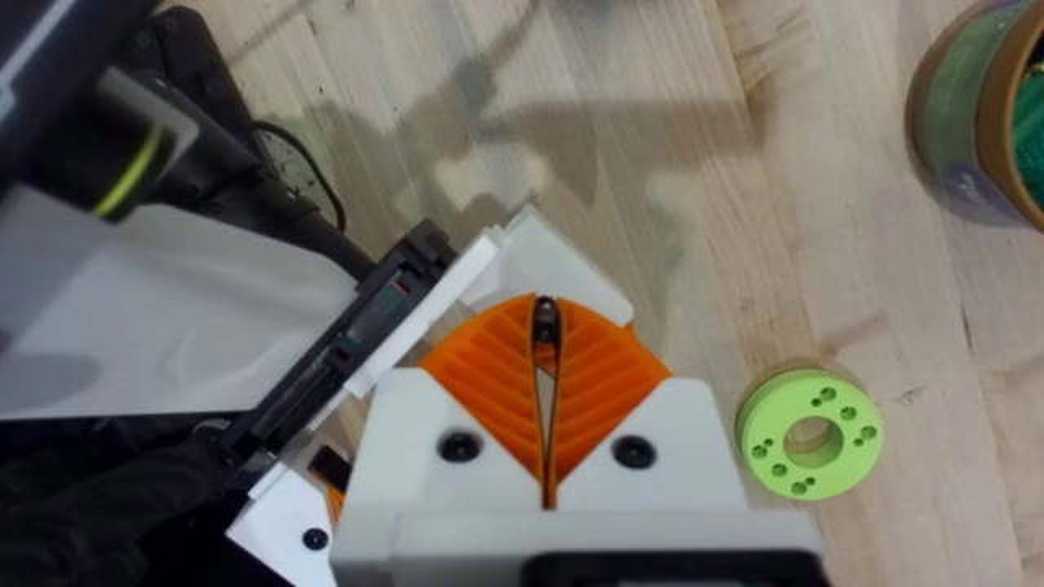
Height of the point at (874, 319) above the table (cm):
0.0
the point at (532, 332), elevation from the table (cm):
25.3
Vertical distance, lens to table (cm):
37.5
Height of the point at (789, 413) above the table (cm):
1.6
